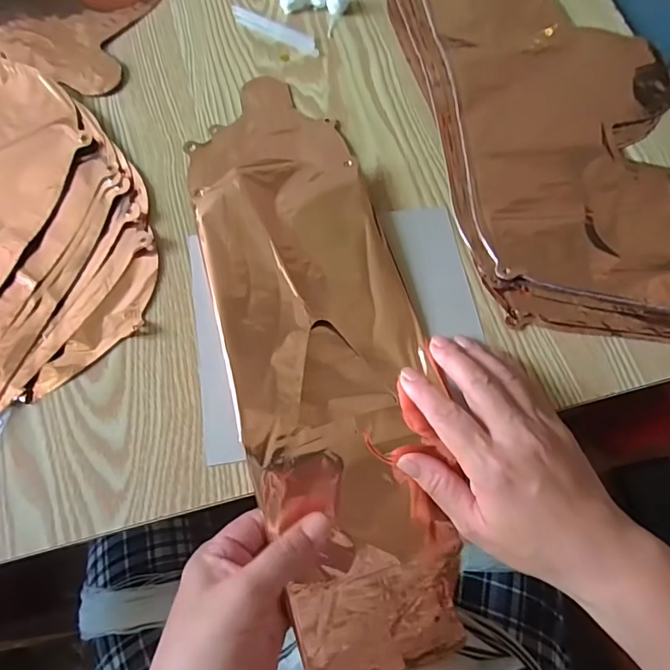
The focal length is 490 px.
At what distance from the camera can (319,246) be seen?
0.346m

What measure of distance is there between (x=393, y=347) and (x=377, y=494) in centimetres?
9.5

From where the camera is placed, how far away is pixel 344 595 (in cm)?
29.1

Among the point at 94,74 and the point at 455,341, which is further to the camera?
the point at 94,74

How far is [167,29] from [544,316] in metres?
0.399

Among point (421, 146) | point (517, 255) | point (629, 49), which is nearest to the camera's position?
point (517, 255)

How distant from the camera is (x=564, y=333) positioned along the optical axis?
344 millimetres

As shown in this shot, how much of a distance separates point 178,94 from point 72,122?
0.086 meters

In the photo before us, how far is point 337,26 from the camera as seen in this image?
44.6 cm

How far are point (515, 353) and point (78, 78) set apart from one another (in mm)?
407

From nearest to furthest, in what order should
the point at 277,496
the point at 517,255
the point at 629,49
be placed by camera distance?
the point at 277,496 → the point at 517,255 → the point at 629,49

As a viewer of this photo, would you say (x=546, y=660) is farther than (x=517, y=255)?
Yes

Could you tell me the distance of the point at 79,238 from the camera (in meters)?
0.349

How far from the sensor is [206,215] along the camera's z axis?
1.146 feet

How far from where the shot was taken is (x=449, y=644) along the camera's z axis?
33.3cm

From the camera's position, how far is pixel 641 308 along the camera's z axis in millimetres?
352

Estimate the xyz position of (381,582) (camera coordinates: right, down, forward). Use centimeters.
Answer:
(2.8, 15.1, 29.6)

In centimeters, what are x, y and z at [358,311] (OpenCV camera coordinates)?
(1.6, -1.6, 33.5)

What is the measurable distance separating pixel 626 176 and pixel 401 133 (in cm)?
18.0

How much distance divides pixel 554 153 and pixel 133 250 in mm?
334

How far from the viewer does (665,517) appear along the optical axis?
59.8 cm

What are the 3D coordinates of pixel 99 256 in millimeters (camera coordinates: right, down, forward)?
(-167, -56, 346)
